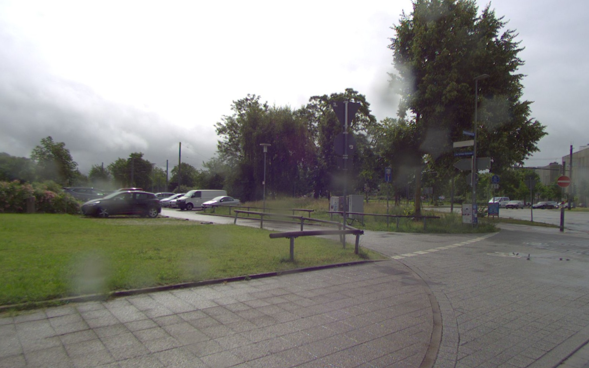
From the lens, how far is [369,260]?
27.0 ft

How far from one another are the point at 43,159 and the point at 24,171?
2502 cm

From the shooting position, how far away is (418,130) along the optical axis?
67.1 ft

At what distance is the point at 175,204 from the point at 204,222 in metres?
20.8

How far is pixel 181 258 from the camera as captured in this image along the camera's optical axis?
7146mm

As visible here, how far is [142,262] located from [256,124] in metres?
34.8

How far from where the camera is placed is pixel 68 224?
13.6m

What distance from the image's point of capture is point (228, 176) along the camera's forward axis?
47.2 metres

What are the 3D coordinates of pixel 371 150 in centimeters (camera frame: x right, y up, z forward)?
(884, 368, 4506)

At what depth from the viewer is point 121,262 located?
653 cm

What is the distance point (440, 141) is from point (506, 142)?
1093 centimetres

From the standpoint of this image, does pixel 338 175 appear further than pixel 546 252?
Yes

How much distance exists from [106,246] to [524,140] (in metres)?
28.8

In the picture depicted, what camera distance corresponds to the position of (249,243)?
376 inches

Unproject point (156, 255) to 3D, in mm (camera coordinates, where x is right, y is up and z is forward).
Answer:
(-2638, -1327, 7306)

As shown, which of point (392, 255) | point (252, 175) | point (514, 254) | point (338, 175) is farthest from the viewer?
point (252, 175)

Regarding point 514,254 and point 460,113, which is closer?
point 514,254

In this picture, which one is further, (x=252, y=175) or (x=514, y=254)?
(x=252, y=175)

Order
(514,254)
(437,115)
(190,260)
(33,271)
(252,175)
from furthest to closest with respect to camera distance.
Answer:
(252,175) → (437,115) → (514,254) → (190,260) → (33,271)

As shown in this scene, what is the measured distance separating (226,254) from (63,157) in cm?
3331

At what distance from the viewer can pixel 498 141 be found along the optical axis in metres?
26.5

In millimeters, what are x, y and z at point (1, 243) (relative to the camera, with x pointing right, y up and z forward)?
(-6168, -1214, 7989)

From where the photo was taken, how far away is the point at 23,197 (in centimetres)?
1926
